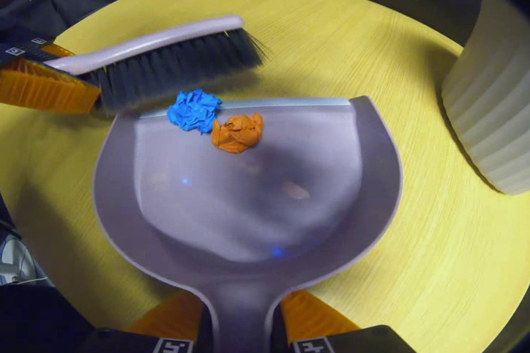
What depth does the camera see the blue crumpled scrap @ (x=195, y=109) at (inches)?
6.9 inches or so.

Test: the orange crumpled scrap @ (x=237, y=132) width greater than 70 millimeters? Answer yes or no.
no

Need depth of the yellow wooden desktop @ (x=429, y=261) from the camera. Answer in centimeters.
Somewhere near 13.2 centimeters.

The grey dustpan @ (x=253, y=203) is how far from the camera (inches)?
Its depth is about 6.3 inches.

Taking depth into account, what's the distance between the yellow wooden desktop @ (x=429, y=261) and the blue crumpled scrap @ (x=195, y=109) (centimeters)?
Best guess: 23.7 centimeters.

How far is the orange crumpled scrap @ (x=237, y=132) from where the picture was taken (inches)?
Roughly 6.7 inches.

